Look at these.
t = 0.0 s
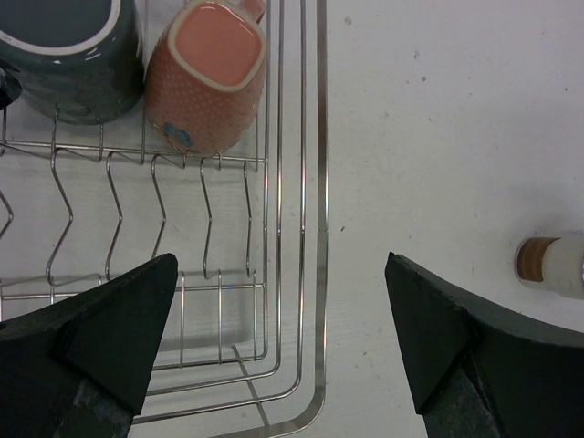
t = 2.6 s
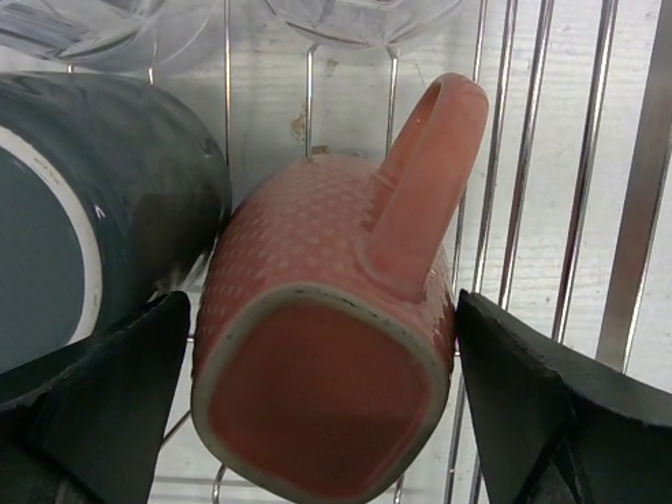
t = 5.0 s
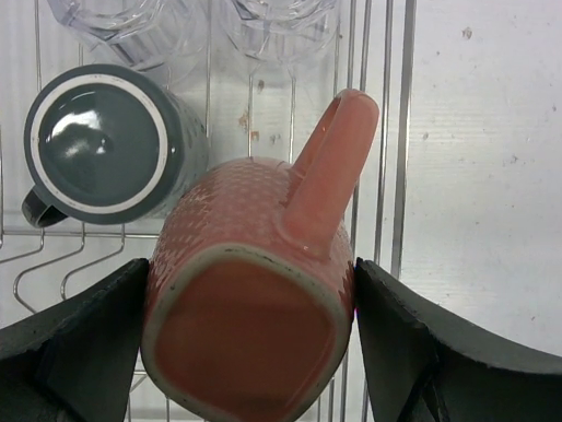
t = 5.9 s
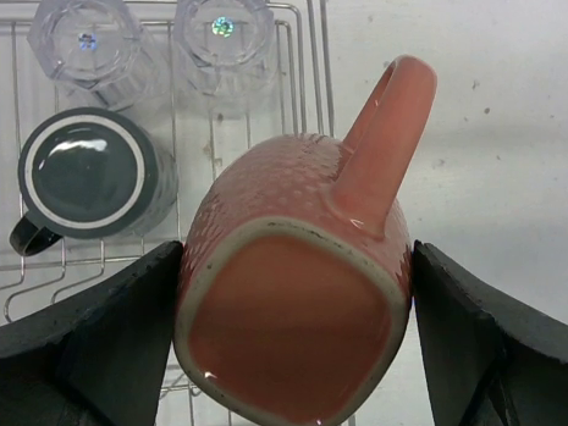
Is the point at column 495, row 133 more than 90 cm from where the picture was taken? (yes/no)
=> no
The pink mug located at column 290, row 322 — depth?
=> approximately 11.4 cm
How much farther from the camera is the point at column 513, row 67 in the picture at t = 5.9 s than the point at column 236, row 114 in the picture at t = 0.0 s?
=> 22.7 cm
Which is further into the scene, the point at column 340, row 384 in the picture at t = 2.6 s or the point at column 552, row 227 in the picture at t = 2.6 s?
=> the point at column 552, row 227 in the picture at t = 2.6 s
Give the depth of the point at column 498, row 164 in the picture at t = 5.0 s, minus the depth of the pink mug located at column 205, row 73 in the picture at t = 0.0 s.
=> 15.3 cm
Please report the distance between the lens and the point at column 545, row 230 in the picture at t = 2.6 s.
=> approximately 23.3 cm
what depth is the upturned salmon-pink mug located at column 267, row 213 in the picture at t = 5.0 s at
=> approximately 12.0 cm
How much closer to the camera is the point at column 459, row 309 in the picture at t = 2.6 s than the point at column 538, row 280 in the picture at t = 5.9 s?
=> 31.9 cm
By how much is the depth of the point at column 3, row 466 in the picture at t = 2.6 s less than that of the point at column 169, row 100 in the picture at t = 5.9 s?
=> 34.9 cm
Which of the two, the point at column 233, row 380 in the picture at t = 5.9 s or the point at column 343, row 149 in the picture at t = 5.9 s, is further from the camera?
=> the point at column 343, row 149 in the picture at t = 5.9 s
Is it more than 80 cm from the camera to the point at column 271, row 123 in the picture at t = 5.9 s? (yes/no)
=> no
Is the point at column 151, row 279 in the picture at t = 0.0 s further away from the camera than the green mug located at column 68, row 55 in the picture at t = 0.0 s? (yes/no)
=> no
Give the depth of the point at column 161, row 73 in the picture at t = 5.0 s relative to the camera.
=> approximately 28.2 cm
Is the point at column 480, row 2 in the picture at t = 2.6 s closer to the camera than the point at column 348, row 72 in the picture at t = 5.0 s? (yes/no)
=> yes
